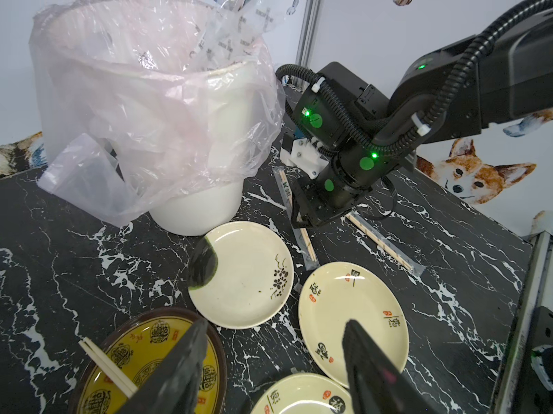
nearer to lens (point (282,335) / point (253,199)) ... point (282,335)
viewer distance to point (152,314) ... 286 mm
distance between point (152,314) and point (374,382) ... 291 mm
estimated 3D distance, point (90,230) to point (270,18) ... 376 mm
